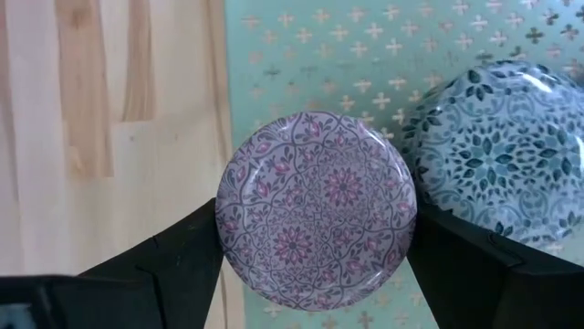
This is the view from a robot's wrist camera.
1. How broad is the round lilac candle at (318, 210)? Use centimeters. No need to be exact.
Just about 6 centimeters.
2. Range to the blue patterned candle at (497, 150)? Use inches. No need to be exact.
3 inches, roughly.
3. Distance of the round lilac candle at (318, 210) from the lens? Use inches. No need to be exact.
It's roughly 4 inches from the lens.
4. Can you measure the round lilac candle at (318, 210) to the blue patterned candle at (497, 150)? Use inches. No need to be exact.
Approximately 2 inches.
